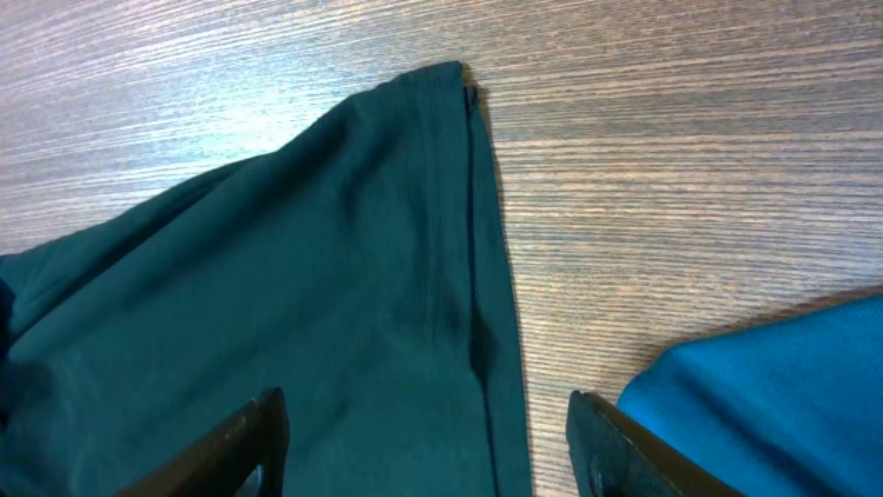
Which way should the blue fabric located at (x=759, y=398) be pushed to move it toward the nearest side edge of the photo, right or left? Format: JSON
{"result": "right"}

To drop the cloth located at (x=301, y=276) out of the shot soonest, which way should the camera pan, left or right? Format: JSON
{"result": "right"}

